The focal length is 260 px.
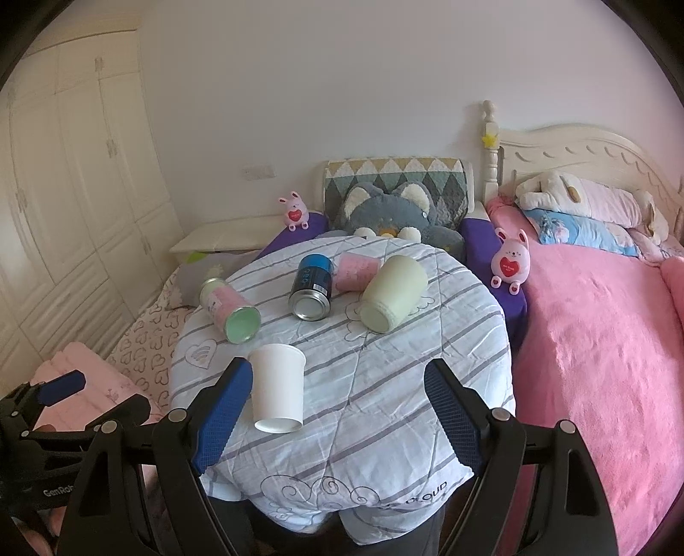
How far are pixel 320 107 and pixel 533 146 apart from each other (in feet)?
3.487

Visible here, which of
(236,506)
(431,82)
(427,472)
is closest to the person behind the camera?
(427,472)

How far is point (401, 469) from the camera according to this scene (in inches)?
8.32

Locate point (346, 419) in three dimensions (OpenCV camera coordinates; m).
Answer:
(0.009, 0.139, 0.268)

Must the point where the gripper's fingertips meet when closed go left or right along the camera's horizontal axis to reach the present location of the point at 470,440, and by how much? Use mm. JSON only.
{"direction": "right", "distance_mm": 42}

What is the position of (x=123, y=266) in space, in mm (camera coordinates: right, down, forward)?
(-1538, -190, 1423)

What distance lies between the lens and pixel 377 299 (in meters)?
0.341

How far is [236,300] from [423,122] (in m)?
1.164

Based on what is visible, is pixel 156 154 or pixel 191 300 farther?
pixel 156 154

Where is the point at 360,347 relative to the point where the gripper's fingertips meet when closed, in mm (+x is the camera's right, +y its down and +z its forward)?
(30, 37, 226)

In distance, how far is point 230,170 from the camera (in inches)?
57.53

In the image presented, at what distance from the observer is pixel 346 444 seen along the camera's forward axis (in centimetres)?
24.3

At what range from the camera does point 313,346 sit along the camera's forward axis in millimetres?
370

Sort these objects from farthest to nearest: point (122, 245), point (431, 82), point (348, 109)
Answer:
point (122, 245)
point (348, 109)
point (431, 82)

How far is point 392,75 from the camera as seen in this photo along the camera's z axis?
0.895 meters

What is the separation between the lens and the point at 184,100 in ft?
3.903

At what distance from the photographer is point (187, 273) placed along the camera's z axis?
4.118 ft

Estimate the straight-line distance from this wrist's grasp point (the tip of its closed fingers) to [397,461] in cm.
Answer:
16.8

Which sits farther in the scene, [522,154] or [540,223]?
[522,154]

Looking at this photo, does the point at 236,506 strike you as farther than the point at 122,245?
No

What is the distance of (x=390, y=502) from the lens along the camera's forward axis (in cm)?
19.6

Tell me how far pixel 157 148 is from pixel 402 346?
7.227 feet

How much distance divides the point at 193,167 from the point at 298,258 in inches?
60.51

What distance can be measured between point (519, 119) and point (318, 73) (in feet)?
3.276

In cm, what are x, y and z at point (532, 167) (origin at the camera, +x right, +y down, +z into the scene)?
(91.9, -59.4, 88.9)

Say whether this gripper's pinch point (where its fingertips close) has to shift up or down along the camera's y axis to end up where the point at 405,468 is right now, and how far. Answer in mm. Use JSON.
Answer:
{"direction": "down", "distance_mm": 135}

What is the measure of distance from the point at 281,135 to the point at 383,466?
4.943 feet
